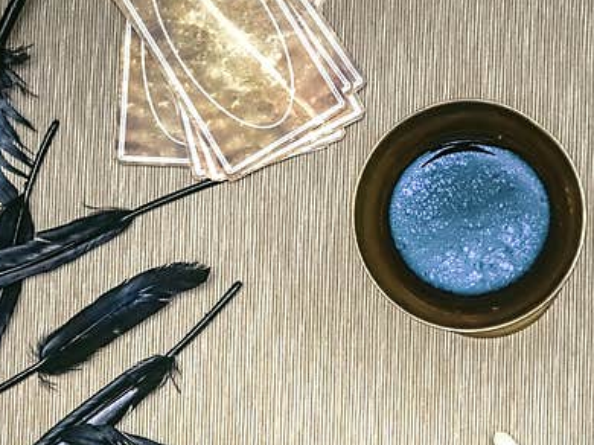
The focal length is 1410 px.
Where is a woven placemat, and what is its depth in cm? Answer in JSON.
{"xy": [565, 387], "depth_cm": 59.1}
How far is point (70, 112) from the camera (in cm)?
60.2
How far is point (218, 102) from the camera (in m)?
0.601
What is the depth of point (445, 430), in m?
0.592
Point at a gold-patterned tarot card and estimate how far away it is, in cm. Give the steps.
Location: (146, 110)
Opposite edges: (127, 23), (159, 163)
Size in pixels = √((159 - 127)² + (163 - 23)²) = 144 px
Actual size ≈ 6.1 cm
Depth = focal length · actual size / size in pixels = 1410 · 6.1 / 144 = 59.7 cm
